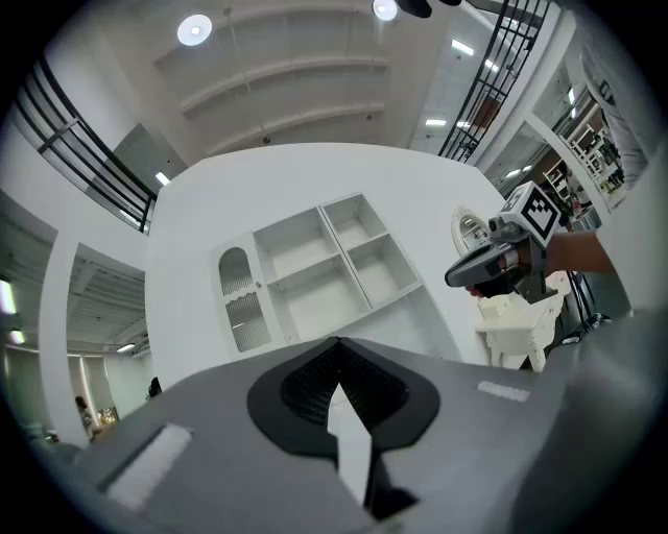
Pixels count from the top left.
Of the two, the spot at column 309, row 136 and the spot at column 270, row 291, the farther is the spot at column 309, row 136.
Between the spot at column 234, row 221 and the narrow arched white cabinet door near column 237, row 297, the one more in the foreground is the narrow arched white cabinet door near column 237, row 297.
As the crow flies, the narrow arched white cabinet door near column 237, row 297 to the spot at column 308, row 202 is 834mm.
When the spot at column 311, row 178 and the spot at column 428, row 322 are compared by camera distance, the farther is the spot at column 311, row 178.
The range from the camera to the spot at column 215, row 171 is 1348mm.
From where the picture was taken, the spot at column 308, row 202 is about 1154mm away.
